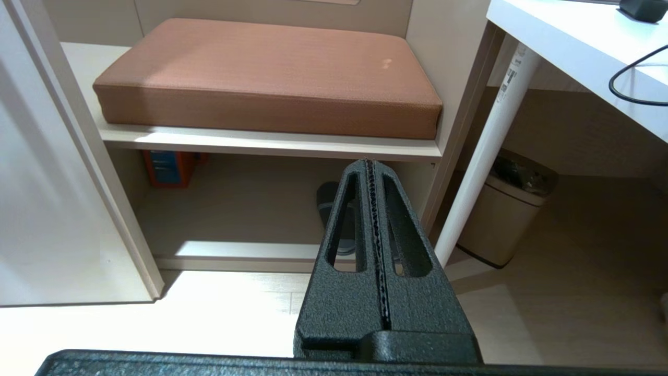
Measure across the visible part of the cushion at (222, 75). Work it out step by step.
Physical span ≈ 65.0 cm
Edges: (106, 69), (432, 86)
Apparent span = √((432 − 106)² + (86 − 69)²) = 326 px
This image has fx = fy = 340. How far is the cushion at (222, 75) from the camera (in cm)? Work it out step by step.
Depth = focal length × physical span ÷ apparent span = 340 × 65.0 ÷ 326 = 67.8 cm
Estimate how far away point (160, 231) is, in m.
0.919
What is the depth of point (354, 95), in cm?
65.6
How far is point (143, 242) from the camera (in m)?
0.747
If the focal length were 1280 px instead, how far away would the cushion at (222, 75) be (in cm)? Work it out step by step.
Depth = focal length × physical span ÷ apparent span = 1280 × 65.0 ÷ 326 = 255.2 cm
